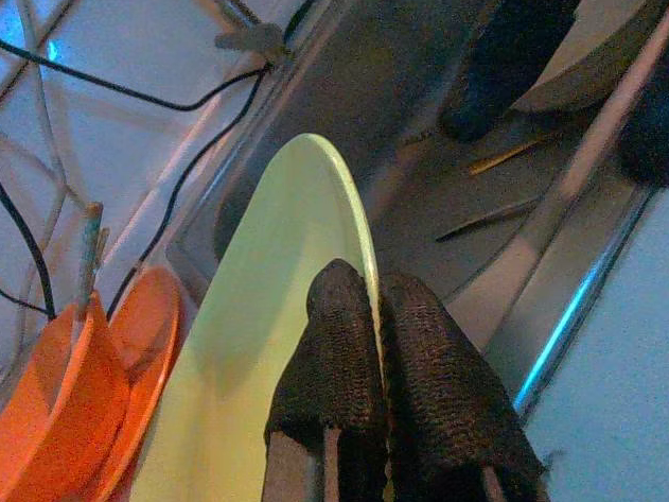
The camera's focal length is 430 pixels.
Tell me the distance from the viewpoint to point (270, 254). 20.7 cm
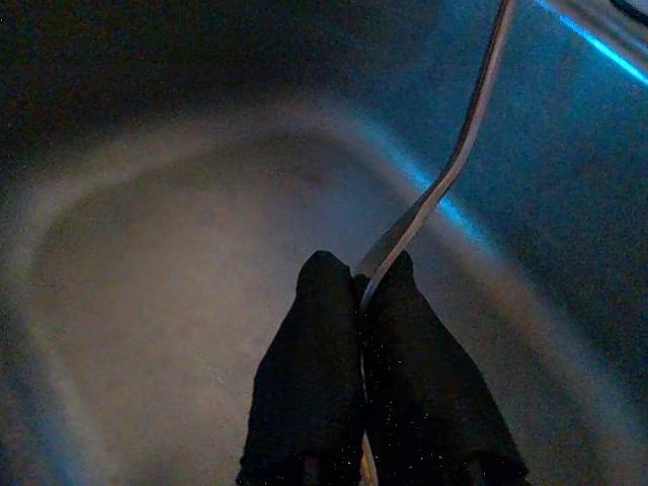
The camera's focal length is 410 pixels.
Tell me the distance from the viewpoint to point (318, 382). 6.0 cm
